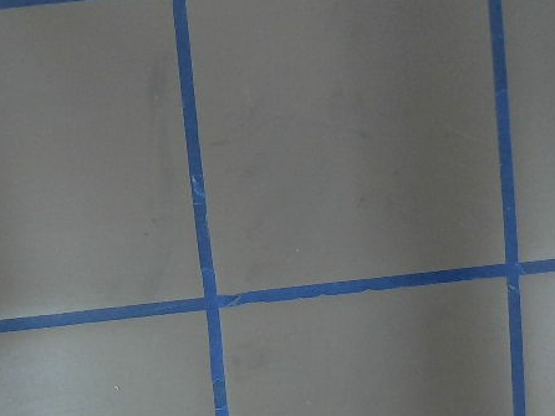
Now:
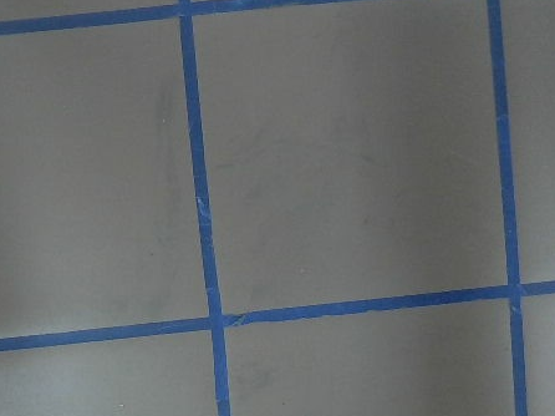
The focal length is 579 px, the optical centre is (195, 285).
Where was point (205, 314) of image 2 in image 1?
[200, 295]
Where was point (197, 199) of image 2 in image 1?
[191, 178]
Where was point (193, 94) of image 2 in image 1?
[186, 70]
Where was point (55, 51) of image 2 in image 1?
[45, 27]
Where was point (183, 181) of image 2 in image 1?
[177, 159]
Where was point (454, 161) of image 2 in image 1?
[452, 137]
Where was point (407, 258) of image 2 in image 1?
[404, 237]
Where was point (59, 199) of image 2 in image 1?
[50, 179]
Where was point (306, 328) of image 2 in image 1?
[302, 308]
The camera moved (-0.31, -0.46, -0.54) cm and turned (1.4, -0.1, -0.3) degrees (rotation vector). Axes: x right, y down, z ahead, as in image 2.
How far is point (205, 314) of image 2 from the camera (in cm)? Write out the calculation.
Same point in image 1: (200, 295)
Lens distortion: small
Corrected for the turn = (200, 295) rotated by (-1.4, 0.1, 0.3) degrees = (201, 309)
Disparity in y = 309 − 314 = -5 px, too small to triangulate
Depth by eye ≈ 45.5 cm
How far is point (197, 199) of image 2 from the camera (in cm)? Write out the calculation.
Same point in image 1: (191, 178)
Lens distortion: small
Corrected for the turn = (191, 178) rotated by (-1.4, 0.1, 0.3) degrees = (193, 193)
Disparity in y = 193 − 199 = -6 px, too small to triangulate
Depth by eye ≈ 44.8 cm
